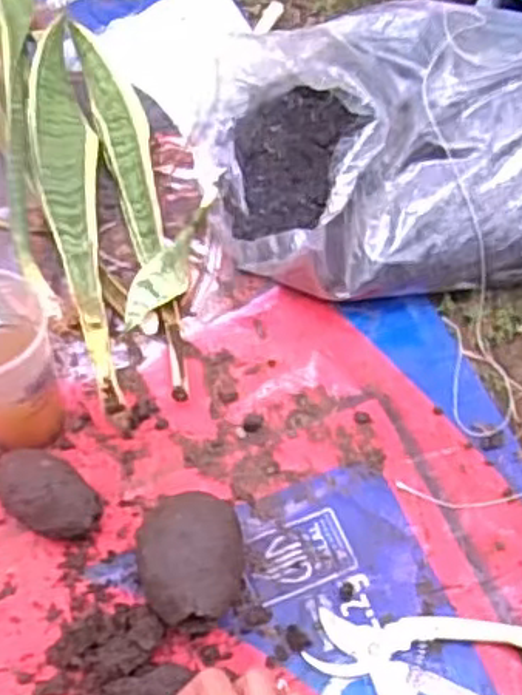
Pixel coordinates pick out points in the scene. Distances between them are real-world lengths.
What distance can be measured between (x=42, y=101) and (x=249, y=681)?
641 millimetres

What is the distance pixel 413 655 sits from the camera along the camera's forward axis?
0.584m

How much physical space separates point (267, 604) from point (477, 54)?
481 millimetres

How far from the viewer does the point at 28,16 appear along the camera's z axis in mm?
1095

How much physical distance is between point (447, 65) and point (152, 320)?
1.059ft

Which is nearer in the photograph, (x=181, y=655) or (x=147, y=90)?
(x=181, y=655)

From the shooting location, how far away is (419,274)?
72.0cm

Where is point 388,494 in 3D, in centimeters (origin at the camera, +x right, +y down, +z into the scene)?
(9.8, 11.3, 66.1)

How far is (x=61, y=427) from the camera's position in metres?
0.709

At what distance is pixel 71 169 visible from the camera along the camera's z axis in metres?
0.853

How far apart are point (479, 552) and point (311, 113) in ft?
1.446

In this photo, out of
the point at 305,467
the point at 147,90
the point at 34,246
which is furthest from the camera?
the point at 147,90

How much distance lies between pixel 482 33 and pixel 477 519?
412 mm

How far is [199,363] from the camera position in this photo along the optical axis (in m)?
0.731

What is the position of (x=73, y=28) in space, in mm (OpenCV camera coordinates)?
(-208, -355, 1036)

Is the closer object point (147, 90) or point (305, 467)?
point (305, 467)

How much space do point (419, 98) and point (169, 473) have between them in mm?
371

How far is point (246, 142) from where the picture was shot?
2.772ft

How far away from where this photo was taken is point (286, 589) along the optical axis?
0.624 meters

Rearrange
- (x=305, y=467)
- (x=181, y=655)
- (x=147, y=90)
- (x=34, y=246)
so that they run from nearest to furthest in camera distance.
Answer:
(x=181, y=655) < (x=305, y=467) < (x=34, y=246) < (x=147, y=90)

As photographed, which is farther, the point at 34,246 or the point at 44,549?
the point at 34,246

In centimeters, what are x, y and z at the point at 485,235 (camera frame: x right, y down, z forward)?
(18.3, -9.0, 70.9)

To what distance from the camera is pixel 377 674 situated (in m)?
0.582
